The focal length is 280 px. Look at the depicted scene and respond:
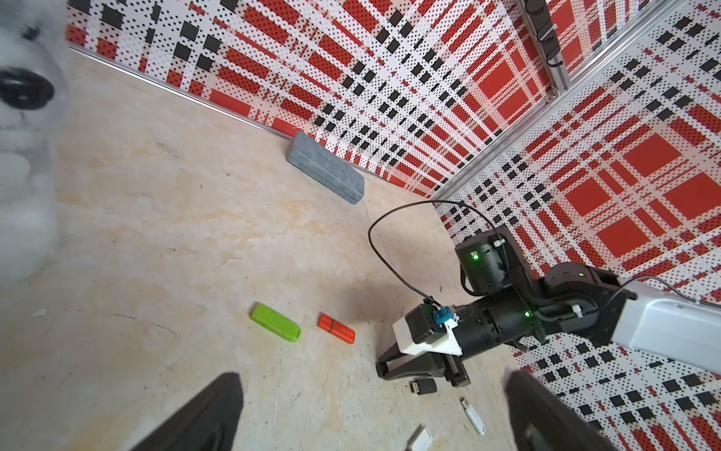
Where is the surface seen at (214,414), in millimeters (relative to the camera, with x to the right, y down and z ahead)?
(-43, 52, 83)

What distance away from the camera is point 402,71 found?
1.885 ft

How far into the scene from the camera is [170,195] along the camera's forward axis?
33.0 centimetres

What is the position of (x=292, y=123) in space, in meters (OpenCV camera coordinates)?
(-0.143, -0.202, 0.597)

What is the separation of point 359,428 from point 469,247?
0.237m

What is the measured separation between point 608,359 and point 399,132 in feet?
2.286

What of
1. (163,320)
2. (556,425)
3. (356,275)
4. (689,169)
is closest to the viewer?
(556,425)

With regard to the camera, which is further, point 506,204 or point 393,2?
point 506,204

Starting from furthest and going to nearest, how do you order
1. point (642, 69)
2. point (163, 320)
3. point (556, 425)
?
point (642, 69) → point (163, 320) → point (556, 425)

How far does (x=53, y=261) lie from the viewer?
9.16 inches

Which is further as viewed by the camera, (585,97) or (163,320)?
(585,97)

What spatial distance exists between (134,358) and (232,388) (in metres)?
0.202

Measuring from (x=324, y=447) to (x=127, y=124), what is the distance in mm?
409

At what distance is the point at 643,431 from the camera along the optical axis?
55.3 cm

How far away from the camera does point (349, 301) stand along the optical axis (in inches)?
16.45

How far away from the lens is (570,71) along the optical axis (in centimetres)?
70.1

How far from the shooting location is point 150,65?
0.439 m

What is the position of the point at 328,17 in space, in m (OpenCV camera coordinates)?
(-0.050, -0.316, 0.458)

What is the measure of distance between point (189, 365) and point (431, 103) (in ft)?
2.135

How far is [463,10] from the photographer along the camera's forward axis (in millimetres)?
505

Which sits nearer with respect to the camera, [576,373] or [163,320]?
[163,320]

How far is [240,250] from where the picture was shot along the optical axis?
13.66 inches

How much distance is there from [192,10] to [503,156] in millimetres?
809
